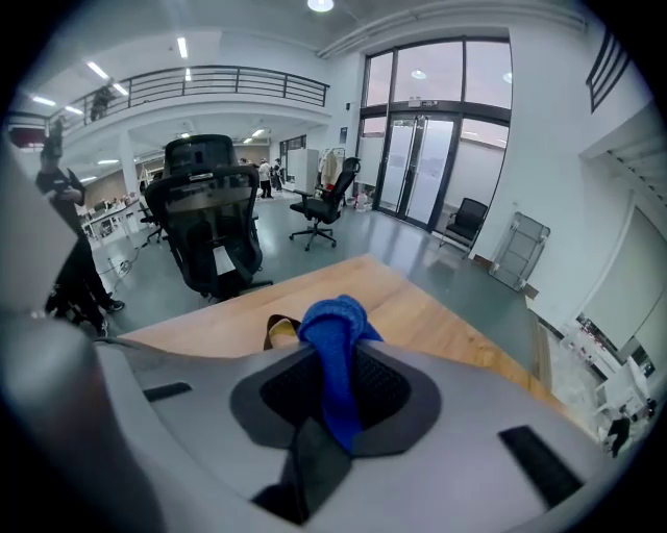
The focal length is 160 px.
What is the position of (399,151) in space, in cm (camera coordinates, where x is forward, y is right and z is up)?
(311.9, 155.3, 258.0)

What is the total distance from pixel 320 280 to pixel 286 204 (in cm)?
393.8

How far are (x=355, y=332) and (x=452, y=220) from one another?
137.42 inches

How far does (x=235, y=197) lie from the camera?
0.666 meters

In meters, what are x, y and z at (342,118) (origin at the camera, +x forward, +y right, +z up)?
(3.610, 0.253, 4.103)

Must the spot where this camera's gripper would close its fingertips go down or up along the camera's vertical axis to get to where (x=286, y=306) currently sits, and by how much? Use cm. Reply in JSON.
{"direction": "down", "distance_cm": 4.4}

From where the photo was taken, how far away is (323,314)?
101 mm

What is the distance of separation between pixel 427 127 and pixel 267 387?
4218 mm

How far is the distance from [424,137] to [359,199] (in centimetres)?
208.8

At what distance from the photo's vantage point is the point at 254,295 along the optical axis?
1.106ft

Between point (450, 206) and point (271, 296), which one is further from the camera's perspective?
point (450, 206)

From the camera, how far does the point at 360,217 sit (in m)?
3.485

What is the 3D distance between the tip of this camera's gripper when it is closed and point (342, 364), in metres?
0.028

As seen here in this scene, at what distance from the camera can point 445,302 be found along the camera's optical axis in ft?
4.920

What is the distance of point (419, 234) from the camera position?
3.017m

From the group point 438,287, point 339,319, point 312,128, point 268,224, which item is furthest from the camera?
point 312,128

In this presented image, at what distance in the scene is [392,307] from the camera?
33.5cm

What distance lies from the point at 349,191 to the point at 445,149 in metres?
2.750

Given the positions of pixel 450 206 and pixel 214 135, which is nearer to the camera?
pixel 214 135

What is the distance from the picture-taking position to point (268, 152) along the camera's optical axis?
4894mm

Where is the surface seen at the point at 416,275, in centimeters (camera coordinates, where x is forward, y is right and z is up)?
(186.5, 104.9, -18.2)

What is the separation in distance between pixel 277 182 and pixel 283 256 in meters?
4.621

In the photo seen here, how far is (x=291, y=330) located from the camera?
26.2 centimetres

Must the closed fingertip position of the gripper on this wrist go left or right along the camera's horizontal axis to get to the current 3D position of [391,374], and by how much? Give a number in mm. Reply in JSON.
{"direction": "right", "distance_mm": 33}

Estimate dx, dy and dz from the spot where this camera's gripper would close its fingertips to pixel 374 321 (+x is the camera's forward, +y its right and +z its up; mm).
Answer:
(196, 90, -69)

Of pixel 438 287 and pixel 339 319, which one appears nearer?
pixel 339 319

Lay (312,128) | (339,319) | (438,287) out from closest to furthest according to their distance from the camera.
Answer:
(339,319)
(438,287)
(312,128)
